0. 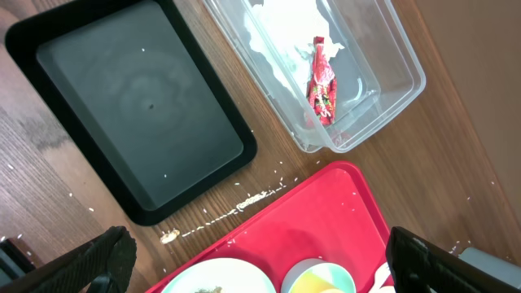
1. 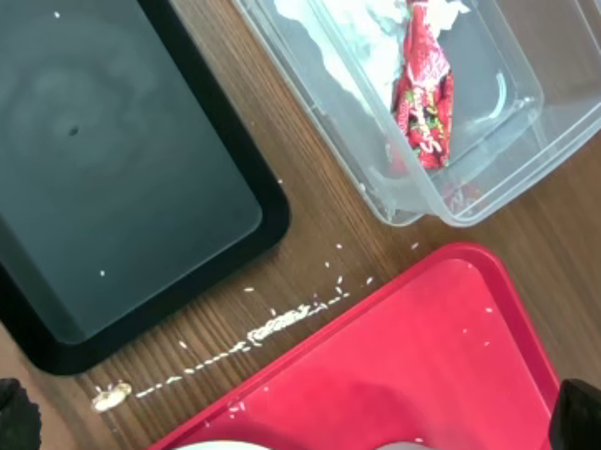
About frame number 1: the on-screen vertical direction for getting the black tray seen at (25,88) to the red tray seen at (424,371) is down
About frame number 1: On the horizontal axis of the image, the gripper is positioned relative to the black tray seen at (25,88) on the right.
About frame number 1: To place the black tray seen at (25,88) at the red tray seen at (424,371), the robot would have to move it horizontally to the right in the image.
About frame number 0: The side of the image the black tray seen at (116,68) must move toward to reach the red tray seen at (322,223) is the right.
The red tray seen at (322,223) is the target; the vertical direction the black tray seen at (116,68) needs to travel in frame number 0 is down.
